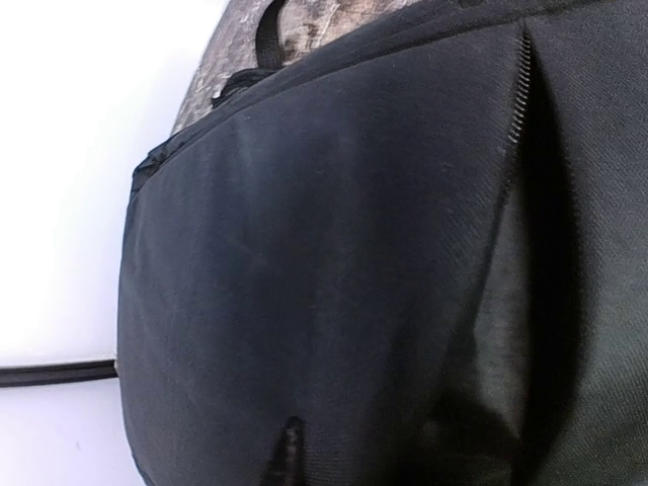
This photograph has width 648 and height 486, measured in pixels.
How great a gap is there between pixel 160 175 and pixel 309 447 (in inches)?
7.07

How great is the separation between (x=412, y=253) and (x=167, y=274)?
13.3cm

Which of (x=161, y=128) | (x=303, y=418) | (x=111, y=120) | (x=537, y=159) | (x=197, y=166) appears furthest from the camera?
(x=161, y=128)

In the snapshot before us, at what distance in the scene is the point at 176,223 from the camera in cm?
17.2

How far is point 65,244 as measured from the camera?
0.42m

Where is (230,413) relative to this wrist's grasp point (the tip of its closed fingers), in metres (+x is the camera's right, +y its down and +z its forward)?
(-0.036, 0.012, 0.029)

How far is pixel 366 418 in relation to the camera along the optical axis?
8.1cm

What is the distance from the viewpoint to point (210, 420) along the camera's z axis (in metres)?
0.13

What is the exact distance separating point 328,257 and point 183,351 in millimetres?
93

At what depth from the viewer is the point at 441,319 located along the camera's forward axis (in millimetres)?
75

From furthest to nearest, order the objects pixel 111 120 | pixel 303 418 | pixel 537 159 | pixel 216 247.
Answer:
pixel 111 120 → pixel 216 247 → pixel 303 418 → pixel 537 159

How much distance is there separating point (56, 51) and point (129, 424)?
40.1 cm

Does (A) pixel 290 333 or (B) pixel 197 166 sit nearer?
(A) pixel 290 333

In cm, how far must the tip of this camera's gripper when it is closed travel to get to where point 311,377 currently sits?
1.6

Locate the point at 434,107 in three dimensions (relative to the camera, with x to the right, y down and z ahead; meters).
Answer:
(0.032, -0.036, 0.084)

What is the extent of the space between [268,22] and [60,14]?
0.25 metres

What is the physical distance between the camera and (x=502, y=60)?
7.1 cm

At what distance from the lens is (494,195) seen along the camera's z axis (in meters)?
0.07

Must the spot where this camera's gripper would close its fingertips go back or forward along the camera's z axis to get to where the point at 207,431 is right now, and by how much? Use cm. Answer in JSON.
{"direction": "forward", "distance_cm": 4.0}

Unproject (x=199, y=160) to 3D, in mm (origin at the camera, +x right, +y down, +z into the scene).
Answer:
(-59, -43, 167)

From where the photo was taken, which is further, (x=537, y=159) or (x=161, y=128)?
(x=161, y=128)

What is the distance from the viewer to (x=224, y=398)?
12.5cm

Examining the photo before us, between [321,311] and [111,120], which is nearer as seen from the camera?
[321,311]

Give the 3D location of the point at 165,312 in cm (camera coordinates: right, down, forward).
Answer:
(-7.7, 3.5, 16.5)

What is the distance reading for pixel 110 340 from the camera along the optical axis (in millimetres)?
580

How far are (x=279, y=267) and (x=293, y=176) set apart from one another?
3.1cm

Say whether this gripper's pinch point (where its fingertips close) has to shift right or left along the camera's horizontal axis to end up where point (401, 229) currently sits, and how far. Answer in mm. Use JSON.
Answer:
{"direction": "right", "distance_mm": 19}
